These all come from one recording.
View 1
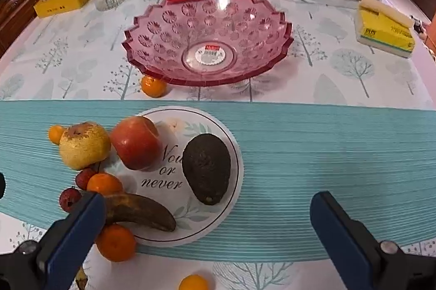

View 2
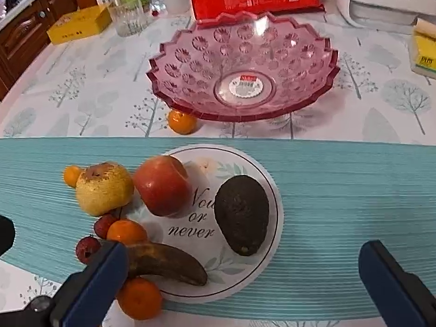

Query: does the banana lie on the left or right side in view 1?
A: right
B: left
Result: B: left
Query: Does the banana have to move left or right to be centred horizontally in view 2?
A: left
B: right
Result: B: right
